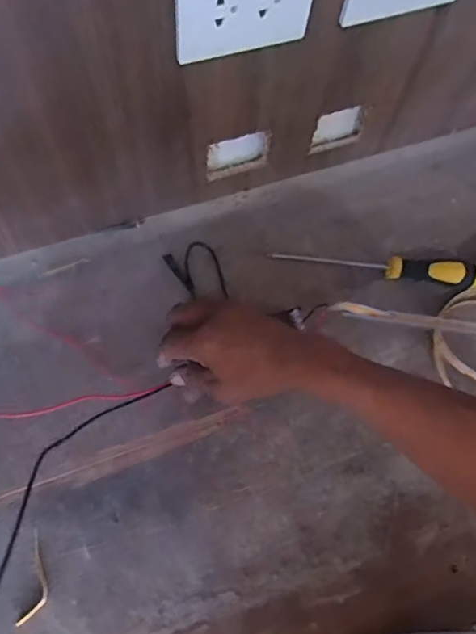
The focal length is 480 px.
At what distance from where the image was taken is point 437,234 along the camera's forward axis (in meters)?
0.640

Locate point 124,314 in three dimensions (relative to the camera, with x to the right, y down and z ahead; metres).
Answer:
(-0.133, -0.002, 0.550)

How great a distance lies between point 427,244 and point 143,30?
40.9 cm

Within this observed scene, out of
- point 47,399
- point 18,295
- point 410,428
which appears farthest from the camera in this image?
point 18,295

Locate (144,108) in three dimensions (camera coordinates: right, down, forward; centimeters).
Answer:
(-9.2, -20.0, 47.2)

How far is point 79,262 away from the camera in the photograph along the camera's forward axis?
0.584m

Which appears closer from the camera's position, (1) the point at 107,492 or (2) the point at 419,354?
(1) the point at 107,492

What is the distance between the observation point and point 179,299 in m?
0.572

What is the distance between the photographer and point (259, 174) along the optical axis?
0.629 meters

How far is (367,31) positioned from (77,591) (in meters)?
0.611

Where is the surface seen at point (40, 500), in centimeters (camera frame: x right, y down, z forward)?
(-20.1, 18.7, 46.4)

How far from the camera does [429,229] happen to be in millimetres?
647

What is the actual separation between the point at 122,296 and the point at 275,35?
0.303 m

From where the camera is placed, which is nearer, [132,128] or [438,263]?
[132,128]

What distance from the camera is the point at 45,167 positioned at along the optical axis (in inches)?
19.30

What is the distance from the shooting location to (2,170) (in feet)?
1.536

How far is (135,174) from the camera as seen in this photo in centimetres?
54.8

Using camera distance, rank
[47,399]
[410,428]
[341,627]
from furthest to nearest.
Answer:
1. [47,399]
2. [341,627]
3. [410,428]

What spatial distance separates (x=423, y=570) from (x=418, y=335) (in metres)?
0.252

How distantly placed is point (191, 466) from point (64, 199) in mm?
329

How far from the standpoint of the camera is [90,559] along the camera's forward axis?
0.450 m

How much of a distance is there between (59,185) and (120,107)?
0.114 metres

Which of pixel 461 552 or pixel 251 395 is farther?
pixel 461 552
